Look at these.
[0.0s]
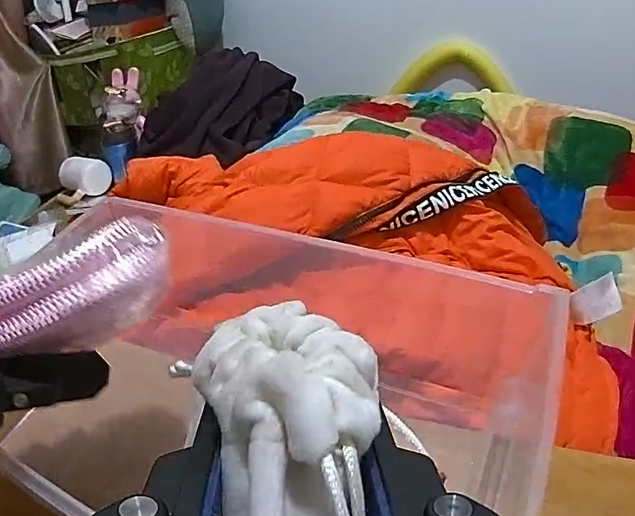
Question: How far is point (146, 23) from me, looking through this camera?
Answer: 1.58 metres

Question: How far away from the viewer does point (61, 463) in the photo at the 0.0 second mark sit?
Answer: 0.22 metres

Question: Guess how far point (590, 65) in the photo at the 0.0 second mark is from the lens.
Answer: 1.38 metres

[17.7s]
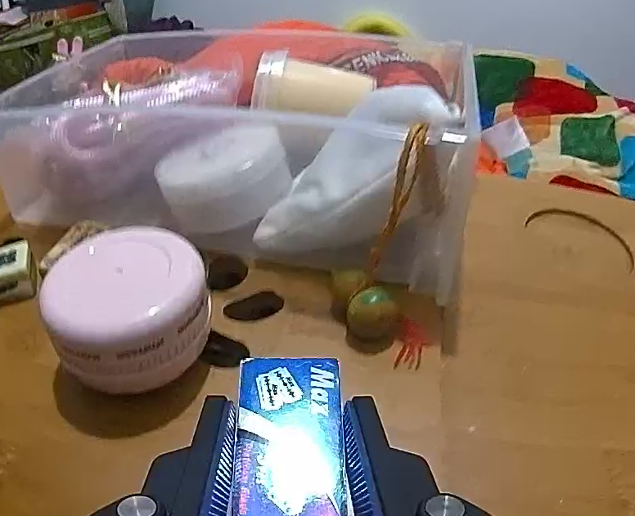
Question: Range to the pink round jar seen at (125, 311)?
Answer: 0.15 metres

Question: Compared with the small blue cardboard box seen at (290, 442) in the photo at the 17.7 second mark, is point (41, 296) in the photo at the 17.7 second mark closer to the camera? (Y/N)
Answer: N

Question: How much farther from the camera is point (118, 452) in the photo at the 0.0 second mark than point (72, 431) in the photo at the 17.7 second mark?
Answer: 0.07 metres

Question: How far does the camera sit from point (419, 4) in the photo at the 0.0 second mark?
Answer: 1.50 metres

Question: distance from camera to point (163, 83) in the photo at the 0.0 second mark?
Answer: 1.64 metres

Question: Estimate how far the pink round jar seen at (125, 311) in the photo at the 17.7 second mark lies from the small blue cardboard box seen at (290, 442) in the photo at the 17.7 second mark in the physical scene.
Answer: 0.07 metres

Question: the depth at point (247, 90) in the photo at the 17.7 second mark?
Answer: 0.32 metres

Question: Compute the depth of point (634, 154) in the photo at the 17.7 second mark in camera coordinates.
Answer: 0.64 metres

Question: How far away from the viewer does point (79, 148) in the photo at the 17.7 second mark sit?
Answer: 0.22 metres

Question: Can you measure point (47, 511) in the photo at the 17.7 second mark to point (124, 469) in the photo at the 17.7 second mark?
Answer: 0.03 metres

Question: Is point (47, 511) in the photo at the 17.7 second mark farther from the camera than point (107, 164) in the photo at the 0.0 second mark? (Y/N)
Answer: N

